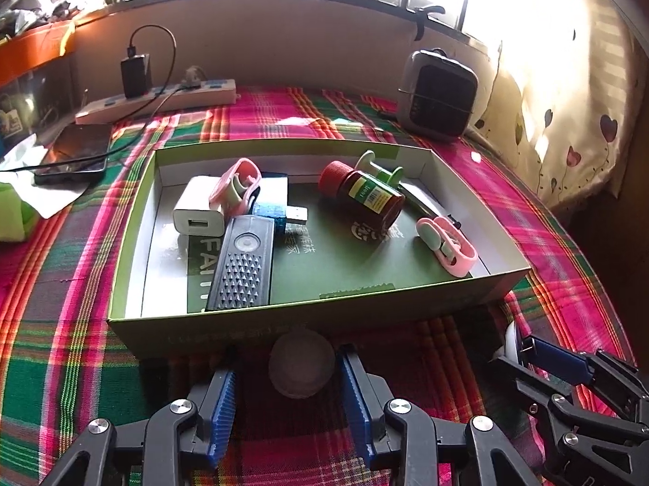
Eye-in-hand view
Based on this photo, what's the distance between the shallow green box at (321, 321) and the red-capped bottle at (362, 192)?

About 4 inches, straight-line.

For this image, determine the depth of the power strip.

Somewhere near 13 inches.

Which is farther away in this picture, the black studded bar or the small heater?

I think the small heater.

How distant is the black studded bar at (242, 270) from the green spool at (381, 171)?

About 5 inches, straight-line.

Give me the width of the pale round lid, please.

I'd put it at 1 inch.

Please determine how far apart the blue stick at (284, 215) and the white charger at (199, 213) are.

Best guess: 2 inches.

